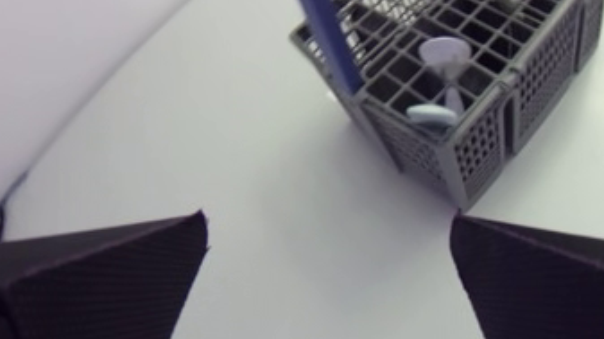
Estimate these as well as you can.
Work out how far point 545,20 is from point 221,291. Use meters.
0.333 m
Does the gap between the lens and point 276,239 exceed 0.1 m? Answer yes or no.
Yes.
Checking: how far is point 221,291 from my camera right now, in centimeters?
The camera is 35.5 cm from point 221,291.
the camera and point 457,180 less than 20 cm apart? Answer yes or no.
No.
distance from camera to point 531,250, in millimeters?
It's 67 mm away.
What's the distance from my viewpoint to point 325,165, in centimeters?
Looks like 36.5 cm.
